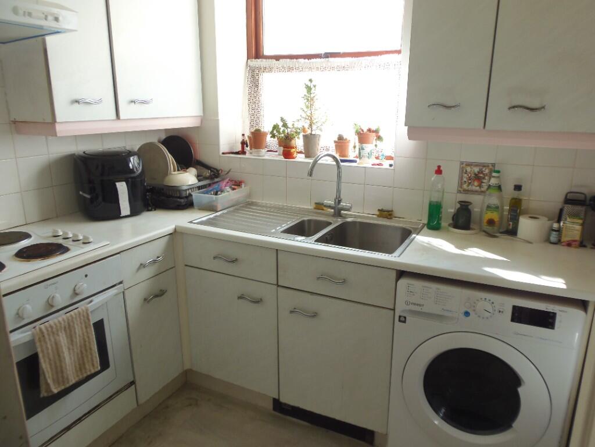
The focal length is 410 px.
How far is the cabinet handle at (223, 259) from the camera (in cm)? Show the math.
Opposite edges: (212, 256), (237, 261)
Physical size ≈ 11.2 cm
Size in pixels = √((237 - 212)² + (261 - 256)²) = 25 px
Distance = focal length × physical size / size in pixels = 410 × 11.2 / 25 = 183.7 cm
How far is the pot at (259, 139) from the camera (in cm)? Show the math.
Opposite edges: (258, 129), (258, 149)
Physical size ≈ 11.7 cm
Size in pixels = 149 - 129 = 20 px
Distance = focal length × physical size / size in pixels = 410 × 11.7 / 20 = 239.8 cm
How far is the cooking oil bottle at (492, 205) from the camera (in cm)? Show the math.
Opposite edges: (495, 169), (490, 234)
Physical size ≈ 28.9 cm
Size in pixels = √((495 - 490)² + (234 - 169)²) = 65 px
Distance = focal length × physical size / size in pixels = 410 × 28.9 / 65 = 182.3 cm
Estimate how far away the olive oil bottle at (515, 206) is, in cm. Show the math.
Opposite edges: (518, 183), (511, 235)
Physical size ≈ 22.9 cm
Size in pixels = √((518 - 511)² + (235 - 183)²) = 52 px
Distance = focal length × physical size / size in pixels = 410 × 22.9 / 52 = 180.6 cm
